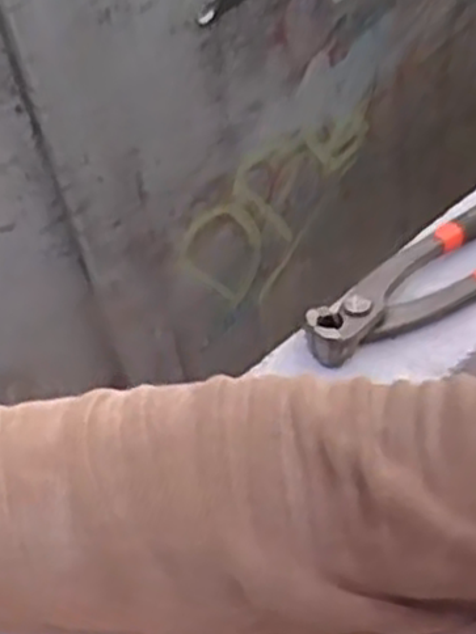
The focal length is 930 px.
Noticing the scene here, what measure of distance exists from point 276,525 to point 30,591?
8.8cm

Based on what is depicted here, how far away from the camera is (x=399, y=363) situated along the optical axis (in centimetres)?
43.5

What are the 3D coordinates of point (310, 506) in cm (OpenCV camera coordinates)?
(2.5, 6.5, 31.3)

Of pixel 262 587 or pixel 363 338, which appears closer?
pixel 262 587

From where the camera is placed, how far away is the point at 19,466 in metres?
0.32

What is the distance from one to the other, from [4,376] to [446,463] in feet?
8.00

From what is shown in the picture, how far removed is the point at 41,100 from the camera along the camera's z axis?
7.732 ft

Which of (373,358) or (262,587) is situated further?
(373,358)

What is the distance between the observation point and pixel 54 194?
2.52m

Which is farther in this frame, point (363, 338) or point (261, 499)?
point (363, 338)

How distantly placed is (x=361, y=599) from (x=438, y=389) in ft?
0.26

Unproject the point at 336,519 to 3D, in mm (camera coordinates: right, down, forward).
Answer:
(34, 70, 314)

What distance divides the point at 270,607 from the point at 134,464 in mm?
70

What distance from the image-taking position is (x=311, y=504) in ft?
1.02

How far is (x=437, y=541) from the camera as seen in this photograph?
296 millimetres

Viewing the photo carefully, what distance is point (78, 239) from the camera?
2.65m

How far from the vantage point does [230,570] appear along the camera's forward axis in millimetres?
310

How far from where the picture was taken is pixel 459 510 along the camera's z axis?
0.966ft

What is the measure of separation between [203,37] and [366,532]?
242.4cm

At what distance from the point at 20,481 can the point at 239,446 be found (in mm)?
74

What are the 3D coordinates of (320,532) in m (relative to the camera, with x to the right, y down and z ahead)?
(0.028, 0.075, 0.314)
